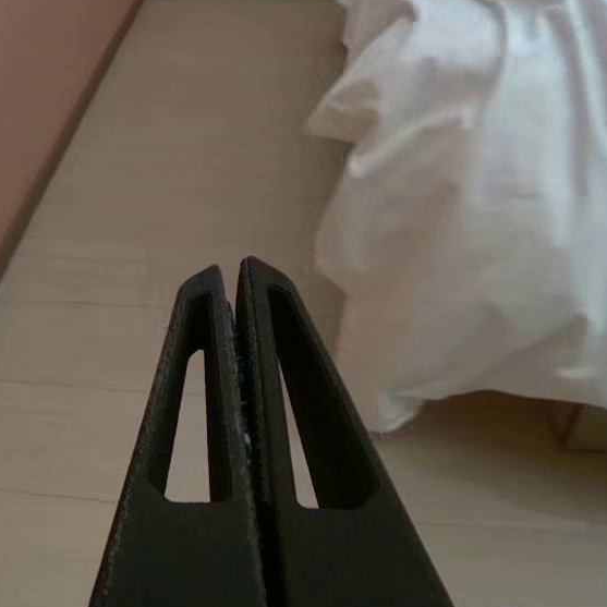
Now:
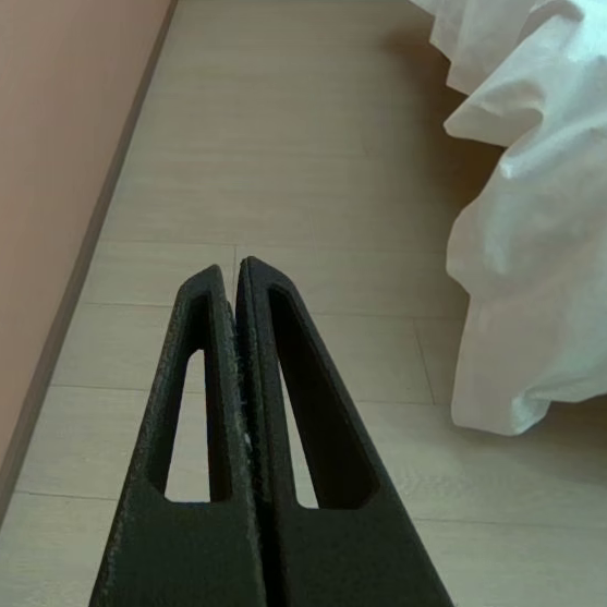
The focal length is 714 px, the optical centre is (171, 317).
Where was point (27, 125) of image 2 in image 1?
out of view
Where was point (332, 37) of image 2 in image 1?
[290, 37]
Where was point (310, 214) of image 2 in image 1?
[235, 212]
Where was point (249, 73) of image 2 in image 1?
[200, 72]
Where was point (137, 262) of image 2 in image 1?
[57, 258]
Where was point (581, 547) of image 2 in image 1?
[444, 543]
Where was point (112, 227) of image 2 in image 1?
[39, 224]
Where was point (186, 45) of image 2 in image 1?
[144, 44]
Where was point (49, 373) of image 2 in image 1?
out of view
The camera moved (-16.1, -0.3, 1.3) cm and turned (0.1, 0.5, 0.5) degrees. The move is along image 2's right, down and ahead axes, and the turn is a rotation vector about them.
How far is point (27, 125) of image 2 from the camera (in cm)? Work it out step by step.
Same point in image 1: out of view, so can't triangulate
Depth by eye ≈ 93.6 cm
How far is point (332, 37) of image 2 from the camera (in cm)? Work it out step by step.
Same point in image 1: (290, 37)
Lens distortion: small
Without the rotation = (290, 37) rotated by (-0.1, -0.5, -0.5) degrees = (281, 38)
Shift in x = 281 - 332 = -51 px
Pixels from centre = 281 - 171 = 110 px
Depth = (focal length × move right - pixels from centre × move ahead) / shift = (714 × (-16.1) - 110 × 1.3) / (-51) = (-11495.4 - 143) / (-51) = -11638.4 / (-51) = 228.2 cm
